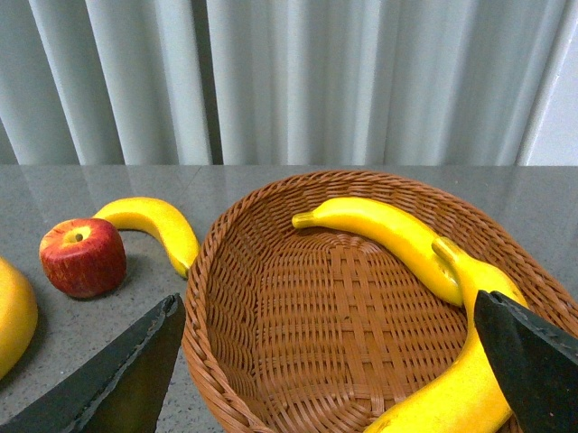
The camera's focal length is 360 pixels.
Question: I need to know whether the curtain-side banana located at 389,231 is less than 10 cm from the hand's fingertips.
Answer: No

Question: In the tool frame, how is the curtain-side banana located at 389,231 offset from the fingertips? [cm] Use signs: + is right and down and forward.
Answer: (+9.0, +11.8, +22.8)

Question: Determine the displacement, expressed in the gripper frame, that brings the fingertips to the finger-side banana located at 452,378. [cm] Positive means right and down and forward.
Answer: (+8.2, +10.6, +5.3)

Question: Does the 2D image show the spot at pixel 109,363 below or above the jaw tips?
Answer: Below

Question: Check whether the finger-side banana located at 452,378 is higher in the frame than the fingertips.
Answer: No

